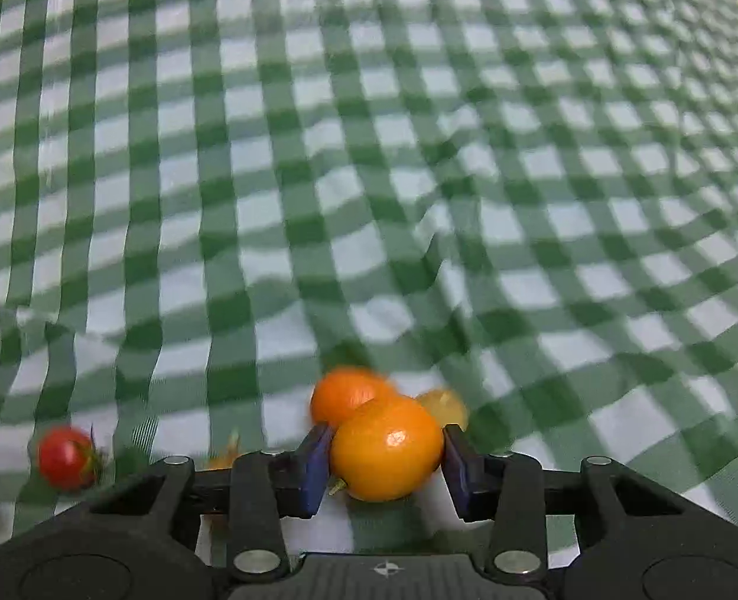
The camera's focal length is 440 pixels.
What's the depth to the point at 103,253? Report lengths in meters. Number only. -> 0.290
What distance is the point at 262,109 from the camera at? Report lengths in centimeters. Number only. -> 34.5
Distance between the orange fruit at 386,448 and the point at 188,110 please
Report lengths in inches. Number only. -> 13.4
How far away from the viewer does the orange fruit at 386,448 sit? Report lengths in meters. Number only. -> 0.120
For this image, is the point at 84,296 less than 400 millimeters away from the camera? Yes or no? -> yes
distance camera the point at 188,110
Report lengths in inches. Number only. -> 13.2
